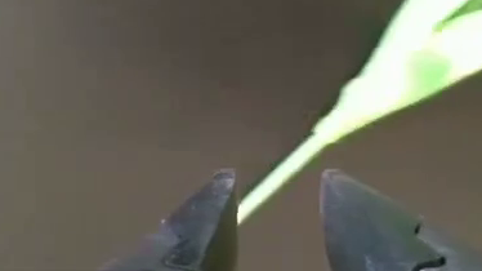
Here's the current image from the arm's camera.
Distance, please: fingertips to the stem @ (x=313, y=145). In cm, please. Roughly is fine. roughly 5 centimetres
